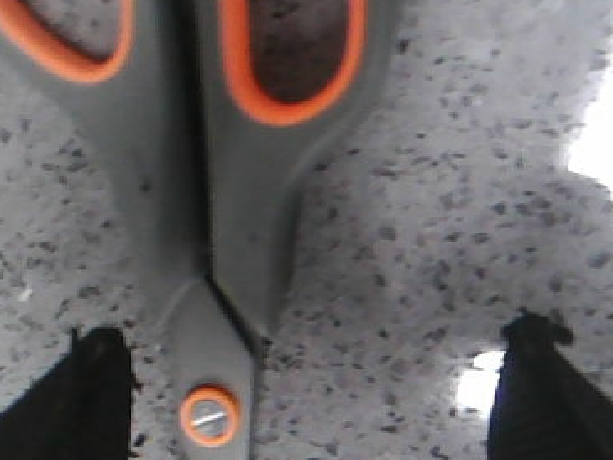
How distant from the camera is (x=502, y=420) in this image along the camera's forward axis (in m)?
0.112

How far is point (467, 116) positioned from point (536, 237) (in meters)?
0.023

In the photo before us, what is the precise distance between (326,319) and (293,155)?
0.033m

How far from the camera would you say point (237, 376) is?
5.80 inches

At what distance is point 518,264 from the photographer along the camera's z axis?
0.141m

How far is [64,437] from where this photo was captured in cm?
8.8

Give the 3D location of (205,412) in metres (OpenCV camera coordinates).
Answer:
(-0.018, 0.032, 0.150)

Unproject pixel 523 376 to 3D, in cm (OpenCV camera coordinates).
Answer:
(2.6, 1.8, 10.3)

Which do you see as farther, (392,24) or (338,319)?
(338,319)

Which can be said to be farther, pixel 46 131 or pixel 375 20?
pixel 46 131

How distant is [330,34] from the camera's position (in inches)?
5.42

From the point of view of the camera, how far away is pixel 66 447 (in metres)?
0.088

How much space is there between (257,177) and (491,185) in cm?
3.9

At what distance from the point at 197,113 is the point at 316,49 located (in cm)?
2.3

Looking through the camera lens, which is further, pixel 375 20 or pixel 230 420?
pixel 230 420

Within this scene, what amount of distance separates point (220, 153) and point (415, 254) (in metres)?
0.038

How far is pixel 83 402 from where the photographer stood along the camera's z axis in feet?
0.305

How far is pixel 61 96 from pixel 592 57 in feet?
0.296

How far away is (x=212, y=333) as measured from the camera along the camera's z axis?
146mm

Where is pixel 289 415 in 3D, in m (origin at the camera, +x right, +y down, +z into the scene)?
(-0.003, 0.034, 0.156)

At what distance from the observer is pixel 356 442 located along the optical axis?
155 mm
